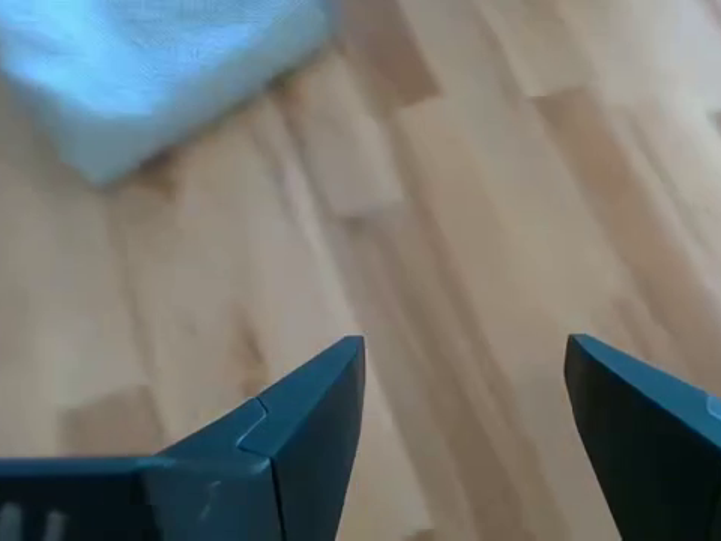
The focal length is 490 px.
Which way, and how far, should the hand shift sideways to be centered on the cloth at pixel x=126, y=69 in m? left 0.159 m
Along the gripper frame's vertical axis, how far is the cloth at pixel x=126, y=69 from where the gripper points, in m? up 0.066 m
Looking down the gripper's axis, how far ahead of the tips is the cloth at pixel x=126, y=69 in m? ~0.162 m
